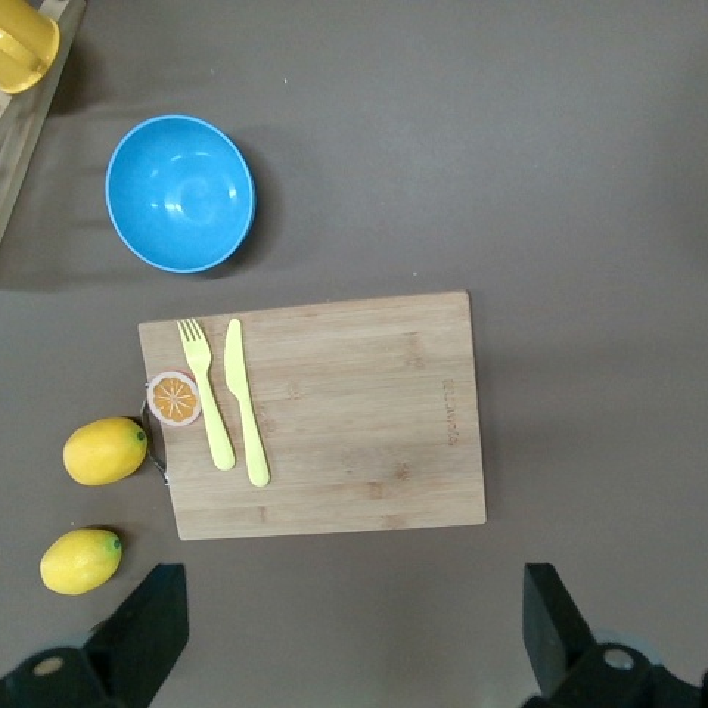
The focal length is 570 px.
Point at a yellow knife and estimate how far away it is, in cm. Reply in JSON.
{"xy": [235, 368], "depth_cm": 57.2}
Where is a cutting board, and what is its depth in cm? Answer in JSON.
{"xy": [363, 384], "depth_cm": 56.7}
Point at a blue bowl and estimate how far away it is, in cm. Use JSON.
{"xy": [179, 183], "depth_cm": 53.8}
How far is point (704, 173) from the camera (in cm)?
51.2
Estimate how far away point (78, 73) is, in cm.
53.9
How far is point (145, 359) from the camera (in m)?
0.578
